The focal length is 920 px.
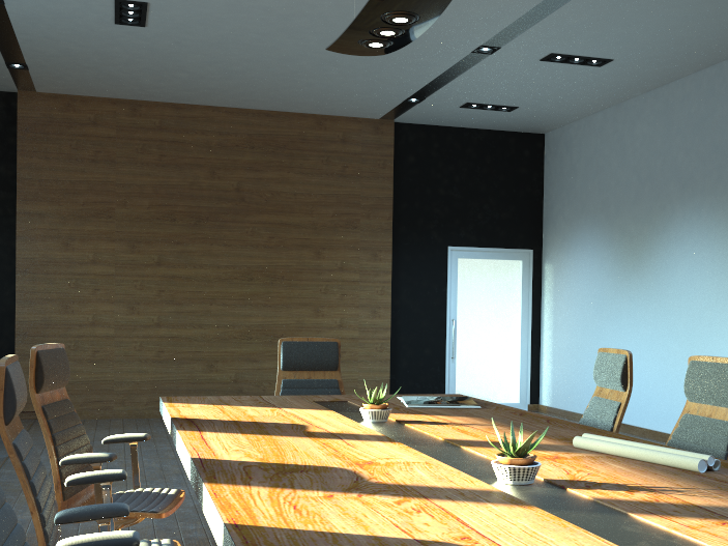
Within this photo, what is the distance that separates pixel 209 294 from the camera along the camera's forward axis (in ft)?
36.1

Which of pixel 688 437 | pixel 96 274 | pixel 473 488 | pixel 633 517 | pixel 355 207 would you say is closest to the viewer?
pixel 633 517

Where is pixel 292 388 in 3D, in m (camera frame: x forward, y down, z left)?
(5.68, 0.72, 0.44)

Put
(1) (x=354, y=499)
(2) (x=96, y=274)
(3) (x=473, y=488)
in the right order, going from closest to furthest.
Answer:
(1) (x=354, y=499) < (3) (x=473, y=488) < (2) (x=96, y=274)

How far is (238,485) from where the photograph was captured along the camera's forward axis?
253 cm

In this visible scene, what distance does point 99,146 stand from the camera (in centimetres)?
1075

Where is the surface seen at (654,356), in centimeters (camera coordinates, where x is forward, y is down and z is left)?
(959, 89, -307)

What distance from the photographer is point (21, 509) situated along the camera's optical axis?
5792mm

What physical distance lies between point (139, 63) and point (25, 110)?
204 cm

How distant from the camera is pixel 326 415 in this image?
4276 mm

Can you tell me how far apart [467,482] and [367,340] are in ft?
29.1

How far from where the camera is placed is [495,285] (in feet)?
39.7

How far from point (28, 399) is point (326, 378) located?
593cm

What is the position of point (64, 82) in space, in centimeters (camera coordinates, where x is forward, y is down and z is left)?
(1012, -205, 323)

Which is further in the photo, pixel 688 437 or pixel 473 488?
pixel 688 437

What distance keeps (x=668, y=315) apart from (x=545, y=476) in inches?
281

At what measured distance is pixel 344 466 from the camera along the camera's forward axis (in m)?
2.87

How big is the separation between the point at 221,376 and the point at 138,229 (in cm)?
198

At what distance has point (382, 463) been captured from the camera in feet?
9.64

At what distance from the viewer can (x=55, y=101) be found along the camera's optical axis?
1065cm

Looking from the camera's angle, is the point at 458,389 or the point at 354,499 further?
the point at 458,389

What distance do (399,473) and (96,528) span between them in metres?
3.16

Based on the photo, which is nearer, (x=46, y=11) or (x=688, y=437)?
(x=688, y=437)
